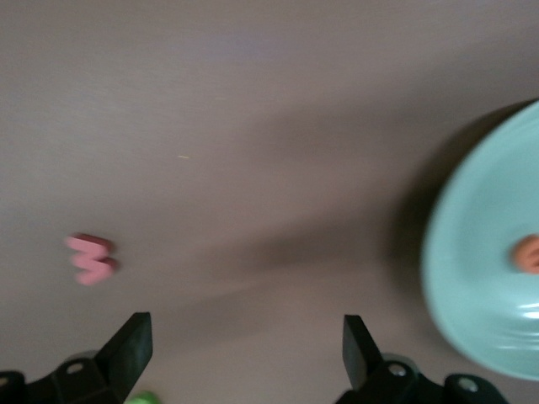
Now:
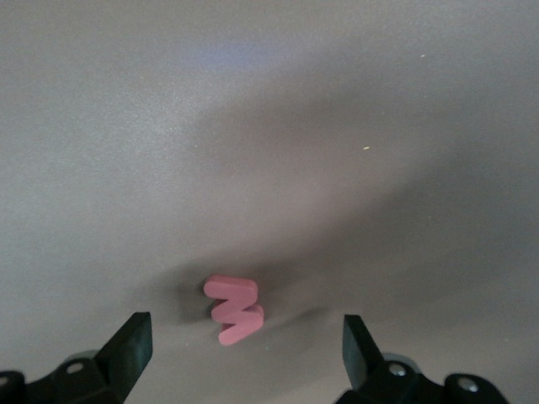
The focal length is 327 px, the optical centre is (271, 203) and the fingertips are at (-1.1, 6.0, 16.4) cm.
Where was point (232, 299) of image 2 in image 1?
[86, 251]
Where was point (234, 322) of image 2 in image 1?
[89, 268]
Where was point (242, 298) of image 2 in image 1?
[94, 252]
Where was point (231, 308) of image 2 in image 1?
[86, 257]
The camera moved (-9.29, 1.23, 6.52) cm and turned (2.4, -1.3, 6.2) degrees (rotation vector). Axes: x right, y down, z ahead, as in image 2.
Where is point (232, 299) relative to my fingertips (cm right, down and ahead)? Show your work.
Same point in image 1: (86, 251)
Lens distortion: small
With the camera's turn undone = (86, 251) rotated by (-2.4, 1.3, -6.2) degrees = (101, 284)
Shift in x = 101 − 232 = -131 px
Pixels from centre = 101 − 271 = -170 px
Depth = (focal length × move right − pixels from centre × move ahead) / shift = (327 × (-9.29) − (-170) × 6.52) / (-131) = (-3037.83 − (-1108.4)) / (-131) = -1929.43 / (-131) = 14.7 cm
Right of the camera = (x − centre x) × depth / focal length = (232 − 271) × 14.7 / 327 = -1.8 cm
Down from the camera = (y − centre y) × depth / focal length = (299 − 203) × 14.7 / 327 = 4.3 cm
From the fingertips = (right, down, depth) − fingertips = (-1.8, 4.3, 14.7) − (-1.1, 6.0, 16.4) = (-0.7, -1.7, -1.7) cm
Between the fingers? no
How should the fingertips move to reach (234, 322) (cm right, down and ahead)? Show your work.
Same point in image 1: (89, 268)
Lens distortion: small
With the camera's turn undone = (89, 268) rotated by (-2.4, 1.3, -6.2) degrees = (106, 300)
Shift in x = 106 − 234 = -128 px
Pixels from centre = 106 − 271 = -165 px
Depth = (focal length × move right − pixels from centre × move ahead) / shift = (327 × (-9.29) − (-165) × 6.52) / (-128) = (-3037.83 − (-1075.8)) / (-128) = -1962.03 / (-128) = 15.3 cm
Right of the camera = (x − centre x) × depth / focal length = (234 − 271) × 15.3 / 327 = -1.7 cm
Down from the camera = (y − centre y) × depth / focal length = (322 − 203) × 15.3 / 327 = 5.6 cm
From the fingertips = (right, down, depth) − fingertips = (-1.7, 5.6, 15.3) − (-1.1, 6.0, 16.4) = (-0.6, -0.4, -1.1) cm
Between the fingers? yes
